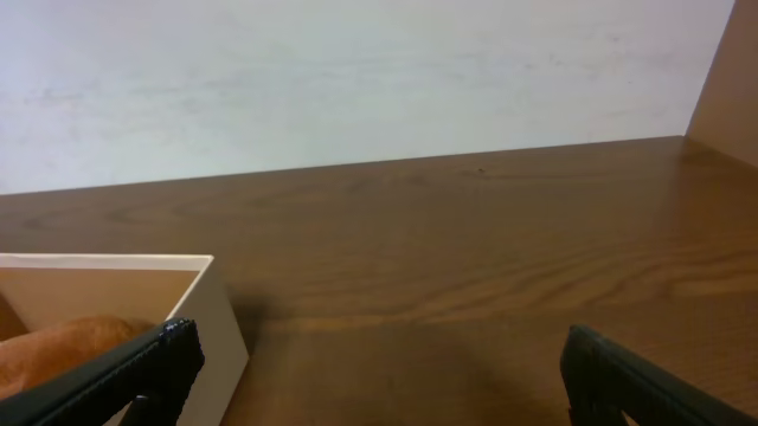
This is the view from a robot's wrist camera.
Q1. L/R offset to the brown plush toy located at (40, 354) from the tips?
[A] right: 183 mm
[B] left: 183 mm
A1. [B] left: 183 mm

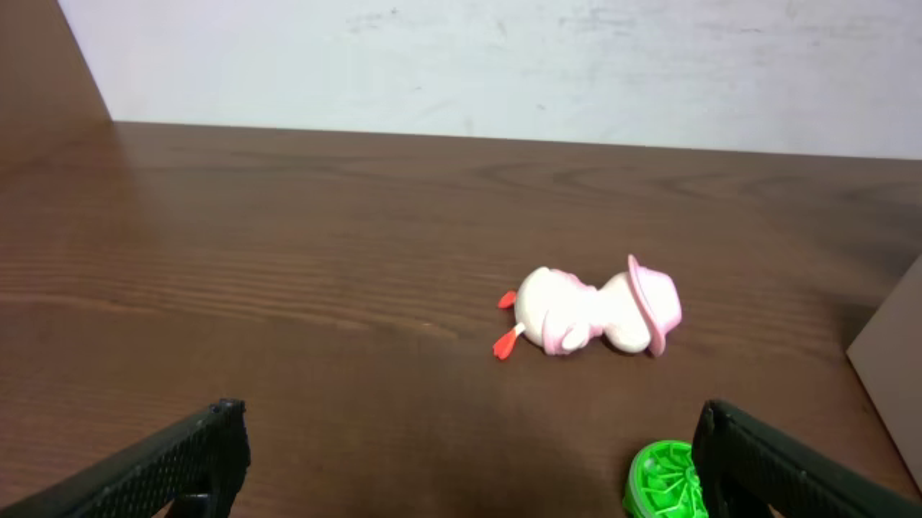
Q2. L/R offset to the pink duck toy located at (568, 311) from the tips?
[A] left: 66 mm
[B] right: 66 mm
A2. [B] right: 66 mm

